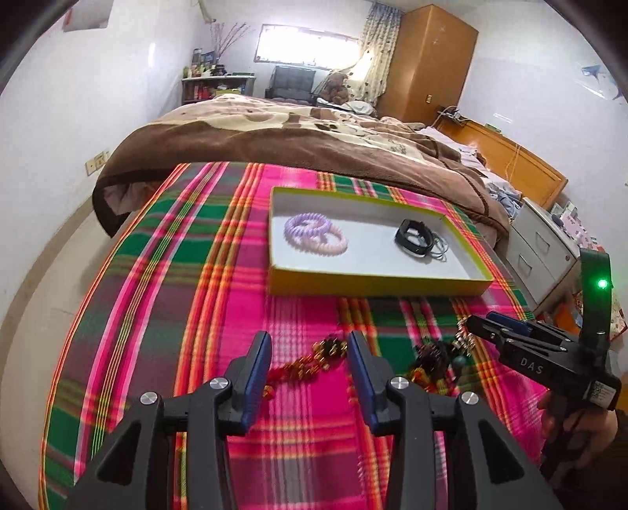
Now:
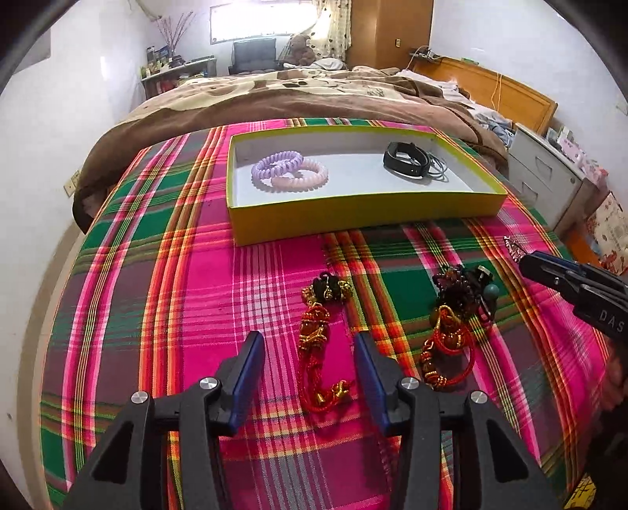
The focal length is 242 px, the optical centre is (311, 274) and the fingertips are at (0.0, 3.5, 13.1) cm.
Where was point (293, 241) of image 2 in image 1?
[314, 299]
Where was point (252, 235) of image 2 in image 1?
[283, 288]
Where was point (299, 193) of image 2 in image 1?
[323, 257]
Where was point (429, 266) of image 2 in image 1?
[414, 336]
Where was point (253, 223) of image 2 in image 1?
[286, 281]
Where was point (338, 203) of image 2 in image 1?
[353, 279]
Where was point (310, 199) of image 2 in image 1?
[333, 273]
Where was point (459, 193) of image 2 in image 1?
[452, 280]
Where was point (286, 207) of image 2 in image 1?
[314, 275]
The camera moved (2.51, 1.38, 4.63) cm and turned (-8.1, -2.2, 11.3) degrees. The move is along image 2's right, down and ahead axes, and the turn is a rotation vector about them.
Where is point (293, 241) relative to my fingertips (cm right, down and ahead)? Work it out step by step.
Same point in image 1: (314, 299)
Lens distortion: small
Corrected for the turn = (314, 299) rotated by (8.1, 2.2, -11.3) degrees = (325, 263)
Shift in x = 325 - 293 = 32 px
Pixels from centre = 325 - 311 = 14 px
Depth = (focal length · move right - pixels from centre · move ahead) / shift = (242 · 2.51 - 14 · 4.63) / 32 = (607.42 - 64.82) / 32 = 542.6 / 32 = 17.0 cm
Right of the camera = (x - centre x) · depth / focal length = (293 - 311) · 17.0 / 242 = -1.3 cm
Down from the camera = (y - centre y) · depth / focal length = (241 - 274) · 17.0 / 242 = -2.3 cm
Offset = (right, down, depth) - fingertips = (-1.3, -2.3, 17.0) - (0.0, 3.5, 13.1) = (-1.3, -5.8, 3.9) cm
Would closing now pinch that exact spot? no
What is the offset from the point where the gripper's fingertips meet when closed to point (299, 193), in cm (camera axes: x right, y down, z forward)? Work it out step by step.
Same point in image 1: (323, 257)
Lens distortion: small
Corrected for the turn = (323, 257) rotated by (8.1, 2.2, -11.3) degrees = (326, 219)
Shift in x = 326 - 299 = 27 px
Pixels from centre = 326 - 311 = 15 px
Depth = (focal length · move right - pixels from centre · move ahead) / shift = (242 · 2.51 - 15 · 4.63) / 27 = (607.42 - 69.45) / 27 = 537.97 / 27 = 19.9 cm
Right of the camera ≈ -1.0 cm
Down from the camera ≈ -7.0 cm
Offset = (right, down, depth) - fingertips = (-1.0, -7.0, 19.9) - (0.0, 3.5, 13.1) = (-1.0, -10.5, 6.8) cm
Would closing now pinch that exact spot? no
